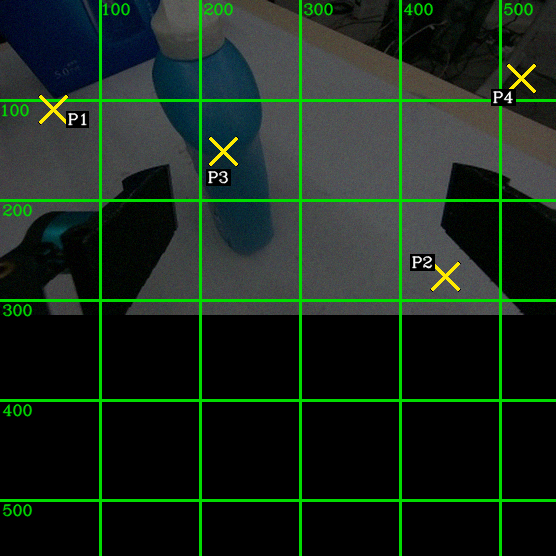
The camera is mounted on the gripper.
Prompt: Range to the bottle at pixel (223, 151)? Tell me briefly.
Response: About 14.4cm.

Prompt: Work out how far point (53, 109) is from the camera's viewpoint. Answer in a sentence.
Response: The depth is 39.1cm.

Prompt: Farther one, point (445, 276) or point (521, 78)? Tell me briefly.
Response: point (521, 78)

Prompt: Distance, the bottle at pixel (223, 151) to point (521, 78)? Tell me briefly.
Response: Roughly 202.0cm.

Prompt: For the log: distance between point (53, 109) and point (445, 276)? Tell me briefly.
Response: approx 50.4cm

